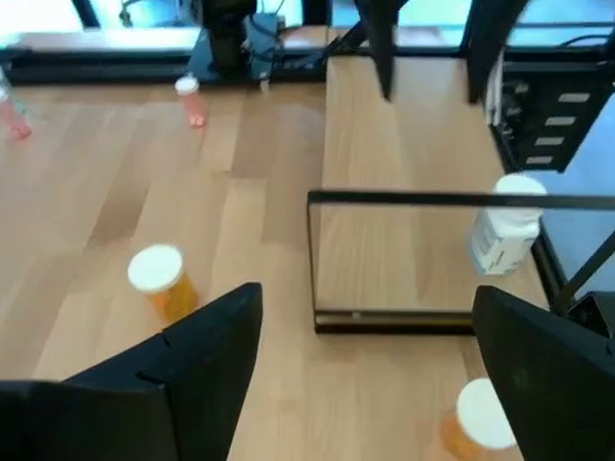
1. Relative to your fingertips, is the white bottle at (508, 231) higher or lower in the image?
higher
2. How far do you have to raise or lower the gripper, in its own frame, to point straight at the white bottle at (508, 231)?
down: 5.3 centimeters
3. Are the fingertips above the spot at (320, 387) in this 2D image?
yes
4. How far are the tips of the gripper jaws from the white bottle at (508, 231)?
25.0 centimeters
